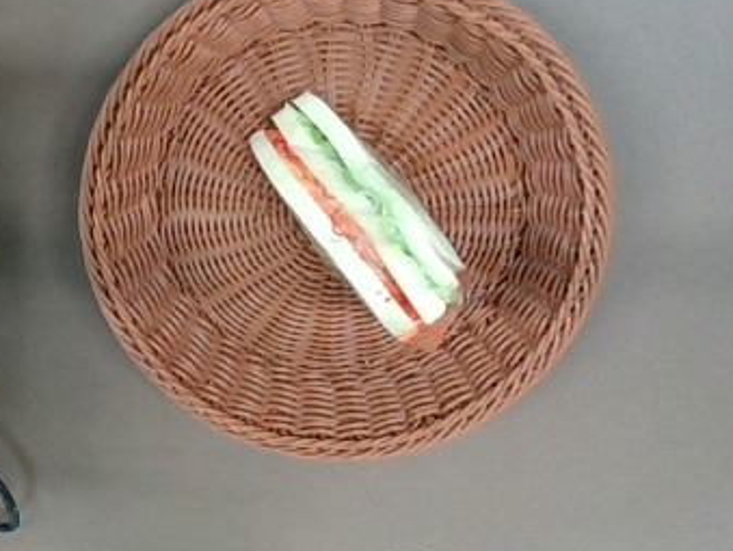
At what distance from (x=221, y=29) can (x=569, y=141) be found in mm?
192

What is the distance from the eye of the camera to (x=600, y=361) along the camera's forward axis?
22.21 inches

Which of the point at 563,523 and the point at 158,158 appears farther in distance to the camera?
the point at 563,523

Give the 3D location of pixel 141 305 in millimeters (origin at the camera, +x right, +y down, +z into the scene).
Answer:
(-137, 18, 497)

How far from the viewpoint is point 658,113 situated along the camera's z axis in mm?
507

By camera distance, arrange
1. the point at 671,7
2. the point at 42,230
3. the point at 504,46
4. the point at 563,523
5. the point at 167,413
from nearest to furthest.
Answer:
the point at 504,46
the point at 671,7
the point at 42,230
the point at 167,413
the point at 563,523

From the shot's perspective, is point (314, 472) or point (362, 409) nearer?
point (362, 409)

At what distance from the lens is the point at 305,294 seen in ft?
1.734

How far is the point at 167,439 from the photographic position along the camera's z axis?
578 millimetres

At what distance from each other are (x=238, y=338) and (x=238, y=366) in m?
0.018

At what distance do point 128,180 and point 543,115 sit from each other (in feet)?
0.760

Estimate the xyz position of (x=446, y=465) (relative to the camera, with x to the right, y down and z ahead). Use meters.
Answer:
(0.054, 0.132, 0.590)

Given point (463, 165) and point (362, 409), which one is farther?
point (362, 409)

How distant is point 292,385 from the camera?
54.2 cm

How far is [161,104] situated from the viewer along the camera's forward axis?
46.2 cm

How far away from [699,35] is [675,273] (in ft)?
0.462

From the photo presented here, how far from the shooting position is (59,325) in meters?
0.542

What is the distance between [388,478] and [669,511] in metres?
0.195

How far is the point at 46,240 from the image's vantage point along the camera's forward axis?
520 mm

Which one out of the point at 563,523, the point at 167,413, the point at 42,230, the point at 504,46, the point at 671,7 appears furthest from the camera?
the point at 563,523

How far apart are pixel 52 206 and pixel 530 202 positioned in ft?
0.959

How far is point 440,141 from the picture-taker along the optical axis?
49.2 centimetres

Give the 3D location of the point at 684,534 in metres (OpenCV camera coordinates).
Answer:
(0.219, 0.182, 0.615)
